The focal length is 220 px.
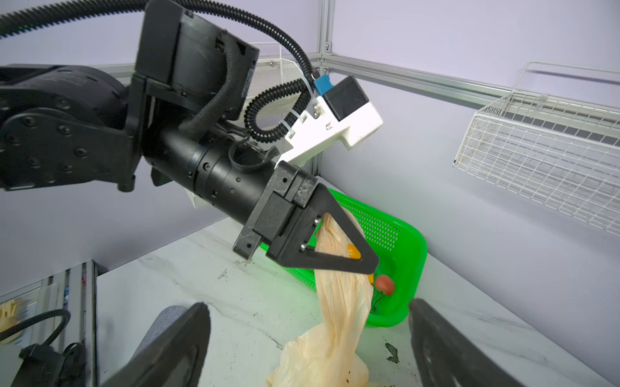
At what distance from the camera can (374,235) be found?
1.929ft

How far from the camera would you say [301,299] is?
19.25 inches

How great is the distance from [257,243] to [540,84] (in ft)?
1.625

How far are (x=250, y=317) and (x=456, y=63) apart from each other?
2.092ft

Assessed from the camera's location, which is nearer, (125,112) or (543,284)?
(125,112)

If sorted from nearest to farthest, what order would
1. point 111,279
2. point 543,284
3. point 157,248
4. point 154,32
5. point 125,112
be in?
1. point 154,32
2. point 125,112
3. point 543,284
4. point 111,279
5. point 157,248

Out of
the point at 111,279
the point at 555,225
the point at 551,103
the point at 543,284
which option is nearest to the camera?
the point at 551,103

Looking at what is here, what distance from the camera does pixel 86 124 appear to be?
0.422 feet

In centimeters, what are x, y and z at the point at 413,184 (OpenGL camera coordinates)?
(29.2, 0.7, -59.2)

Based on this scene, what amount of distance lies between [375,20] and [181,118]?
558 mm

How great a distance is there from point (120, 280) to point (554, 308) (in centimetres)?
93.8

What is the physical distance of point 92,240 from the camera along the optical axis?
53.2 cm

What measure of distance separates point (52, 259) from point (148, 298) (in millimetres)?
249

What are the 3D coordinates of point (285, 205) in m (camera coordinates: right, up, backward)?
(-0.013, -0.011, -0.137)

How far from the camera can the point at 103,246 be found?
0.553 metres

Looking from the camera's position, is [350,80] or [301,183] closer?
[301,183]

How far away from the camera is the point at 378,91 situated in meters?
0.590

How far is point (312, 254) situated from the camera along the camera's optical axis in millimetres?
172

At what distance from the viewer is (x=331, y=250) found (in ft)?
0.595

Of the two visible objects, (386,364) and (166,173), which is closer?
(166,173)

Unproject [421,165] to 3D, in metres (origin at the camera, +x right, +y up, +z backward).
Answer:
(0.297, 0.052, -0.558)

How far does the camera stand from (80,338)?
0.417 meters

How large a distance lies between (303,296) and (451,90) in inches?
20.06
